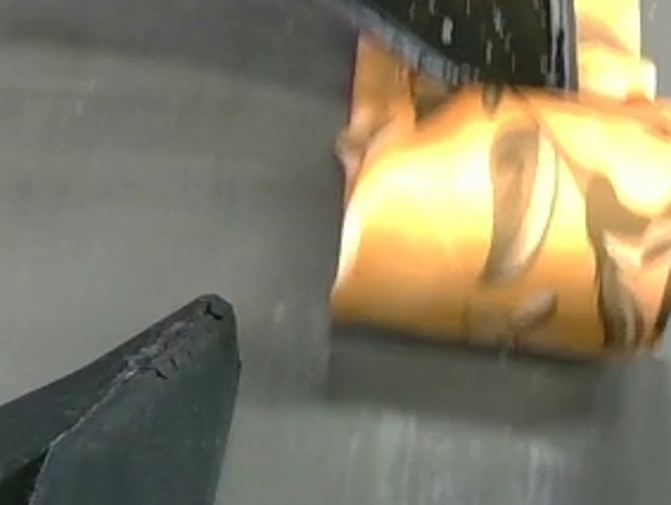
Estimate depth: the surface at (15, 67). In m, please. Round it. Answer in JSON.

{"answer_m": 0.18}

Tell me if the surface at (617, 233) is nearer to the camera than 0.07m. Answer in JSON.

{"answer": false}

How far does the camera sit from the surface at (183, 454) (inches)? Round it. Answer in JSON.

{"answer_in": 5}

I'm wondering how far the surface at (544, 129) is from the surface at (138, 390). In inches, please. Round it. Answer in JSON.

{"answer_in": 3}

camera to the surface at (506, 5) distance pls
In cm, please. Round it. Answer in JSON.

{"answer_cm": 14}

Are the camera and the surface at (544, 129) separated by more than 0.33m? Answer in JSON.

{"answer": false}

